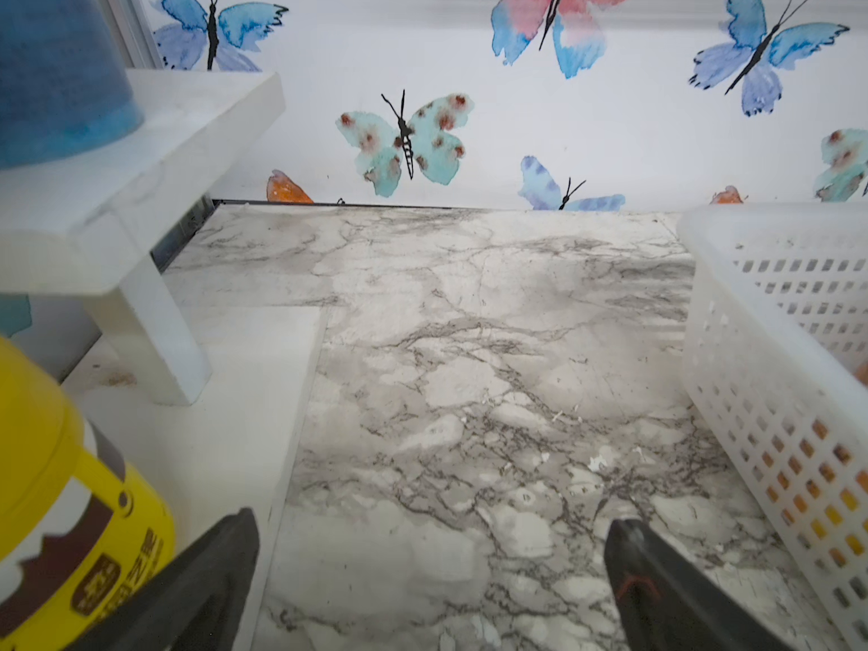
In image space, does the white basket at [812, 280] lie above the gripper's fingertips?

Yes.

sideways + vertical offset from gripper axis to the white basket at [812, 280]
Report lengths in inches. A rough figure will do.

To aim the arm at the white basket, jog it 10 inches right and 0 inches up.

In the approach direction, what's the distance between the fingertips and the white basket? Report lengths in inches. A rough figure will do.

The axial distance from the jaws to the white basket is 6 inches.

